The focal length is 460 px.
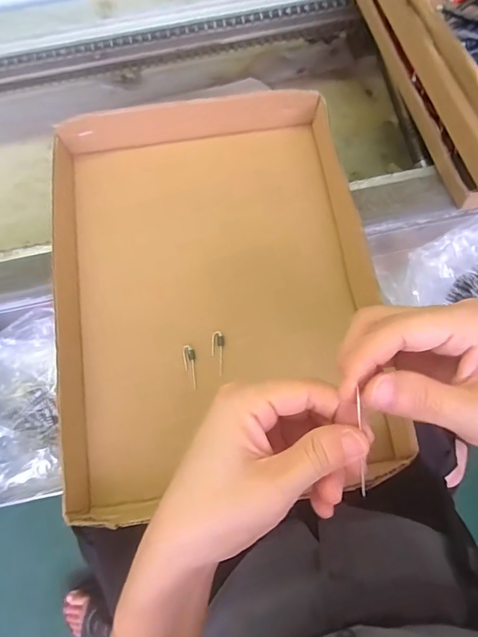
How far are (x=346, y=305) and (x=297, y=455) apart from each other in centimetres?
17.2

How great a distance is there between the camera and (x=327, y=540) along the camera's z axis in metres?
0.422

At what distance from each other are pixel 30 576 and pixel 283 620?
0.953m

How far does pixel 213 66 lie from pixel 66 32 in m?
0.184

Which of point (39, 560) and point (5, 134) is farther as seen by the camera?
point (39, 560)

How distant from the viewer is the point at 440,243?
1.277 ft

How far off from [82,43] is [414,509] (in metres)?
0.623

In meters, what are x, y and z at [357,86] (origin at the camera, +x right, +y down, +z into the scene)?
(0.142, -0.278, 0.545)

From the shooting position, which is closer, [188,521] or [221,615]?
[188,521]

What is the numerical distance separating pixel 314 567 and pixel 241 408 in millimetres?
264

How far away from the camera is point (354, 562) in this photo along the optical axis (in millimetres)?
389

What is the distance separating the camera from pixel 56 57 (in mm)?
451

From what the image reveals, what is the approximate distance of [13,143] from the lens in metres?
0.546

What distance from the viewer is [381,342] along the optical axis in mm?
205

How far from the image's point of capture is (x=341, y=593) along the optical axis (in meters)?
0.366

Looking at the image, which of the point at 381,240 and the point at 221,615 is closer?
the point at 221,615

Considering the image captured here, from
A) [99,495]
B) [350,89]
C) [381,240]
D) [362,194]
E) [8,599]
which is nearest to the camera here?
[99,495]

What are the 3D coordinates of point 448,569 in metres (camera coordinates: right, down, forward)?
(0.187, 0.225, 0.407)

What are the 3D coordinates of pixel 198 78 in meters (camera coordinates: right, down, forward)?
(-0.049, -0.292, 0.552)

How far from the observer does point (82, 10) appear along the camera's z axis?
0.433 m

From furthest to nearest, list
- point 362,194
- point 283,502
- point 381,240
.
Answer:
point 381,240 > point 362,194 > point 283,502

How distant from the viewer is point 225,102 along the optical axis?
39.2cm

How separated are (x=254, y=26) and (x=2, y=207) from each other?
33.8 cm
